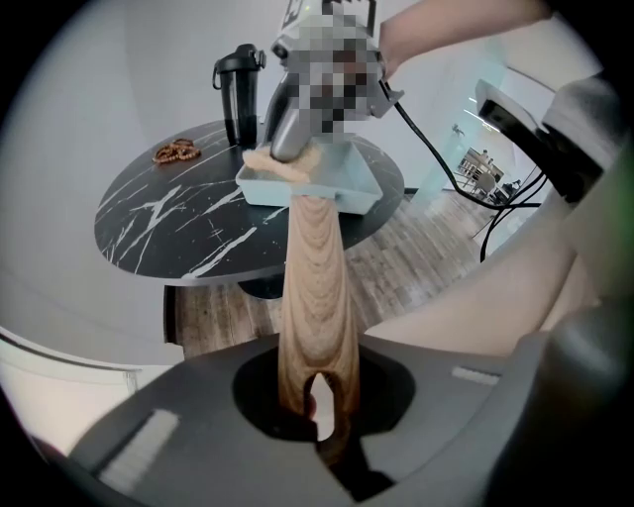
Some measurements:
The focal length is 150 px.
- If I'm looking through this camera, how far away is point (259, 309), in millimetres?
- 720 mm
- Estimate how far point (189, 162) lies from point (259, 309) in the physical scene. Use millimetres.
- 694 mm
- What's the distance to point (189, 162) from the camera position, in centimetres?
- 21.7 cm
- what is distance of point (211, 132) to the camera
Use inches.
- 13.5 in
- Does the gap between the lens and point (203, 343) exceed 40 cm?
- Yep
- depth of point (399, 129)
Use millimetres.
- 902 mm
